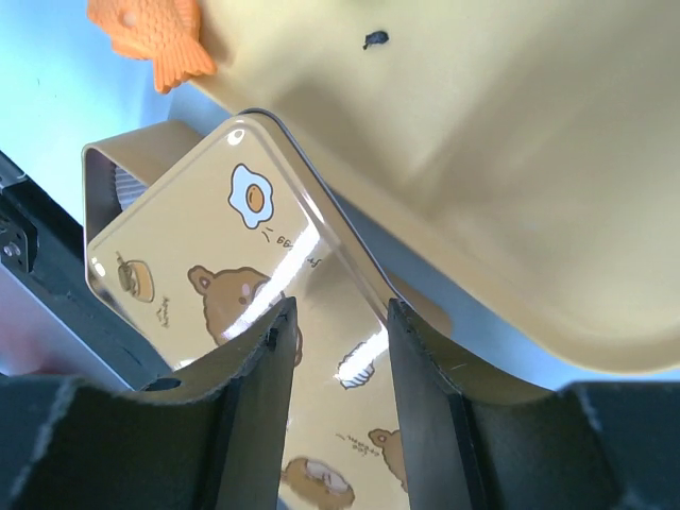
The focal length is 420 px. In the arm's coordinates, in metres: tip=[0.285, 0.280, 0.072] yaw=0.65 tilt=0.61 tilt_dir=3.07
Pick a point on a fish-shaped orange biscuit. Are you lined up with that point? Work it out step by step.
Fish-shaped orange biscuit: pixel (159, 31)
Going straight down, the gripper lands at: (347, 297)
Offset right in the picture ~ -0.101 m
Offset up in the picture ~ 0.087 m
Picture right, in the arm's axes = (cos(yaw), sin(yaw)) = (cos(0.65), sin(0.65)) = (0.796, 0.605)
Picture up, in the arm's axes = (-sin(yaw), cos(yaw)) = (-0.605, 0.796)
Move = offset right * picture right + offset up * picture up = -0.101 * (0.796, 0.605) + 0.087 * (-0.605, 0.796) = (-0.133, 0.008) m
Goal = tip + move = (0.285, 0.280) + (-0.133, 0.008) = (0.152, 0.288) m
Distance to move = sqrt((-0.133)**2 + 0.008**2) = 0.133 m
Lined up (within 0.02 m)? 0.133 >= 0.02, so no
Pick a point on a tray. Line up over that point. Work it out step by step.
Tray: pixel (504, 135)
Going straight down, the gripper lands at: (347, 297)
Offset right in the picture ~ 0.039 m
Offset up in the picture ~ 0.053 m
Picture right, in the arm's axes = (cos(yaw), sin(yaw)) = (cos(0.65), sin(0.65)) = (0.796, 0.605)
Picture up, in the arm's axes = (-sin(yaw), cos(yaw)) = (-0.605, 0.796)
Move = offset right * picture right + offset up * picture up = 0.039 * (0.796, 0.605) + 0.053 * (-0.605, 0.796) = (-0.001, 0.066) m
Goal = tip + move = (0.285, 0.280) + (-0.001, 0.066) = (0.284, 0.346) m
Distance to move = sqrt((-0.001)**2 + 0.066**2) = 0.066 m
Lined up before the move (within 0.02 m)? 0.066 >= 0.02, so no
